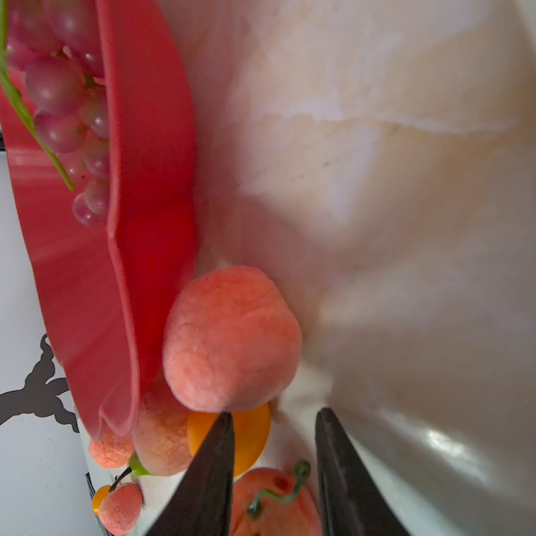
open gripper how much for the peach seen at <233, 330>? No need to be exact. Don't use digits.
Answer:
Four centimetres.
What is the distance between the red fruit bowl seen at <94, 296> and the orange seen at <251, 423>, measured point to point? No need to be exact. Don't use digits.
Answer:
Seventeen centimetres.
